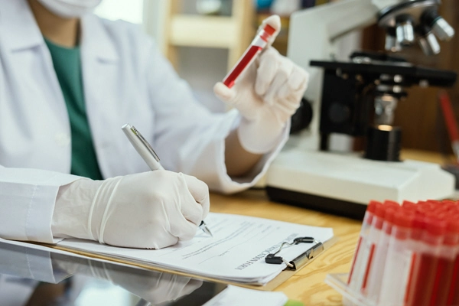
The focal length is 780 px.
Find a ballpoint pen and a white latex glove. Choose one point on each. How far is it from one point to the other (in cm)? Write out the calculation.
Ballpoint pen: at (149, 156), depth ≈ 75.9 cm
White latex glove: at (132, 209), depth ≈ 72.9 cm
Difference across the image ≈ 5.2 cm
Depth difference = 75.9 - 72.9 = 3.0 cm
Total distance = √(difference across the image² + depth difference²) = √(5.2² + 3.0²) = 6.0 cm
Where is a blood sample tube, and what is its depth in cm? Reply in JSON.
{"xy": [380, 255], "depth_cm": 61.1}
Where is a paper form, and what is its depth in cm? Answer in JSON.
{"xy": [222, 249], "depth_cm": 74.6}
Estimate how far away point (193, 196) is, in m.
0.765
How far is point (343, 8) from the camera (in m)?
1.096
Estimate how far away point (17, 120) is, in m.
0.977
